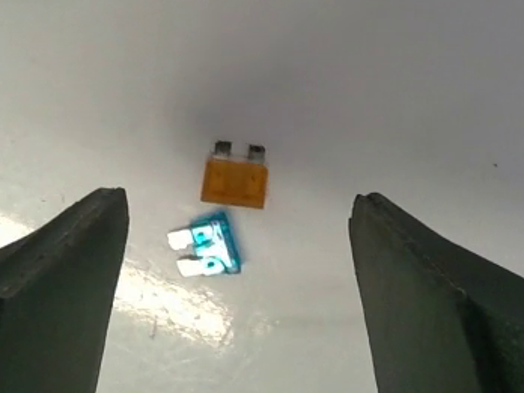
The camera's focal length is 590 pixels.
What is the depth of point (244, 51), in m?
0.165
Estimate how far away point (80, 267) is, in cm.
11.1
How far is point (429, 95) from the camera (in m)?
0.170
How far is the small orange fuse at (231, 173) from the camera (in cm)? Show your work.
True span ~ 1.8 cm
Opposite edges: (205, 171), (267, 177)
Apparent span = sqrt((267 - 205)**2 + (177 - 171)**2) = 62 px
Depth = focal length * true span / apparent span = 590 * 1.8 / 62 = 17.1 cm
